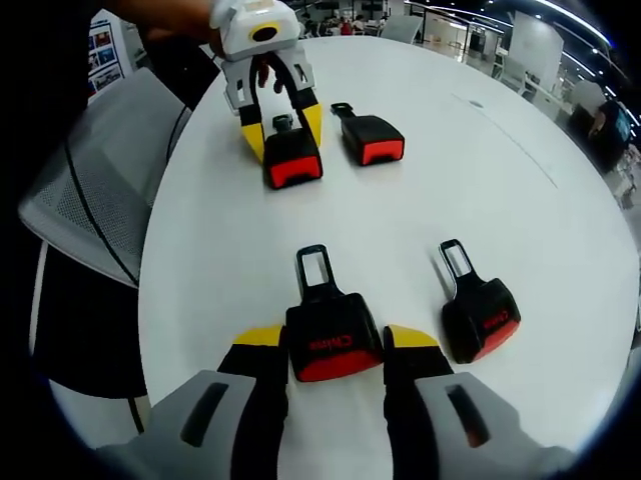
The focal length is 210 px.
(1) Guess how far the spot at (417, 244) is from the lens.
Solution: I'd estimate 0.163 metres.
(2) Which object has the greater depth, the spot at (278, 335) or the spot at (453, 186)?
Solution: The spot at (453, 186) sits farther back.
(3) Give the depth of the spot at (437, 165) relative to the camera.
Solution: Maybe 0.212 metres.
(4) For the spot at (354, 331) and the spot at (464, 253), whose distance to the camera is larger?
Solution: I'd go with the spot at (464, 253).
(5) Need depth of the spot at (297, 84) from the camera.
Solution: About 0.187 metres.
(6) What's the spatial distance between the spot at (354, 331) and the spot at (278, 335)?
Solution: Around 0.040 metres, point to point.
